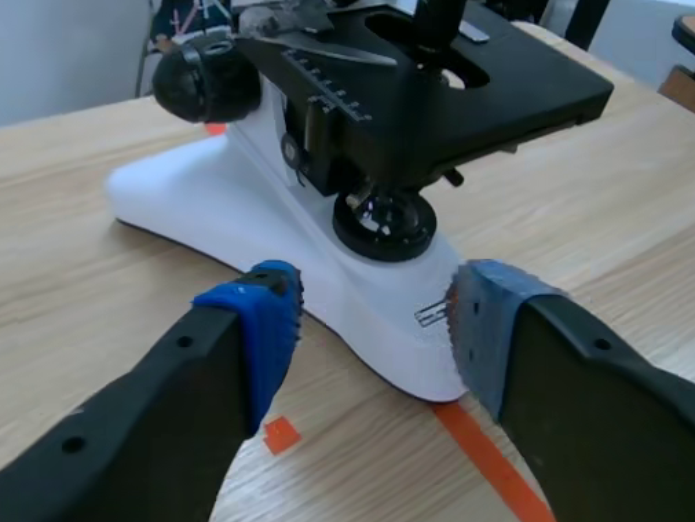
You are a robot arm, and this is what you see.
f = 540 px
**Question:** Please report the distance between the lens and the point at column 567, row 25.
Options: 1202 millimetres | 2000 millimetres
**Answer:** 2000 millimetres

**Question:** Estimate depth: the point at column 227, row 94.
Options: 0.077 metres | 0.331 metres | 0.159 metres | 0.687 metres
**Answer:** 0.331 metres

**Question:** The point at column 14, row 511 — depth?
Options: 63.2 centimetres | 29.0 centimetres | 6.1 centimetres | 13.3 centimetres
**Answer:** 6.1 centimetres

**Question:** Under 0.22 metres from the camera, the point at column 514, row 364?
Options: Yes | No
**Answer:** Yes

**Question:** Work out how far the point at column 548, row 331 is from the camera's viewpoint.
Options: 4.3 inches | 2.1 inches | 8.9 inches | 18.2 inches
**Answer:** 4.3 inches

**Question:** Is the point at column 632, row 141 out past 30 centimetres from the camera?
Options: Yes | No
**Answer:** Yes

